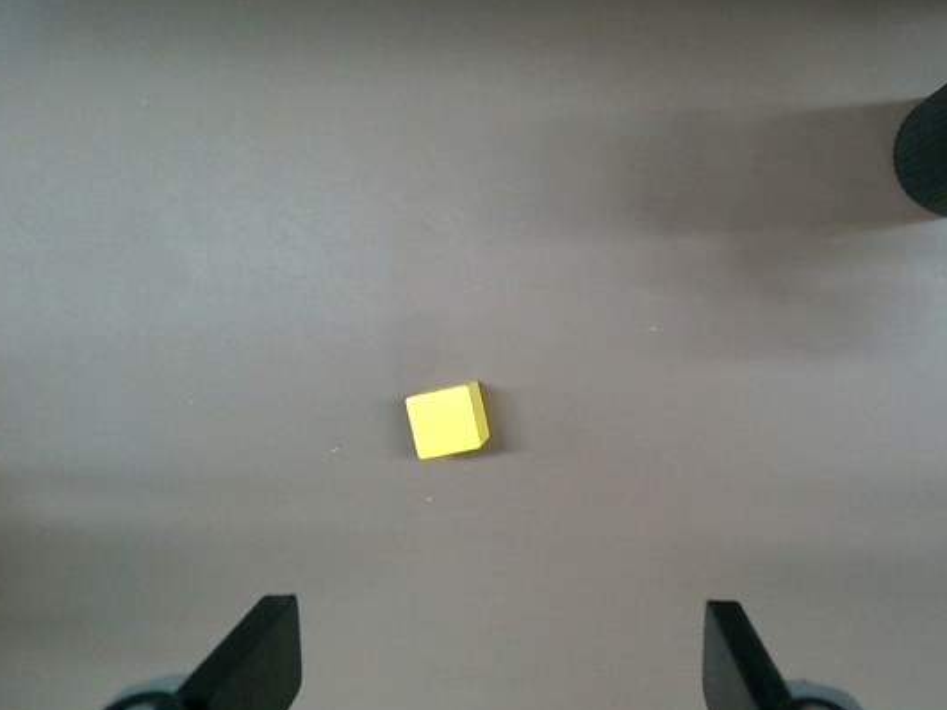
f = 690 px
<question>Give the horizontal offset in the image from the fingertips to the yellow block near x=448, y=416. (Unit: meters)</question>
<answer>0.066 meters to the left.</answer>
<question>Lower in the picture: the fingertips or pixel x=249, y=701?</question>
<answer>Pixel x=249, y=701.</answer>
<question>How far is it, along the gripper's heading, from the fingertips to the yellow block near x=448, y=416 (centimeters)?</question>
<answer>About 36.3 centimeters.</answer>
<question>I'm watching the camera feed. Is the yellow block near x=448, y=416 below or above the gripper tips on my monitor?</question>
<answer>Above.</answer>
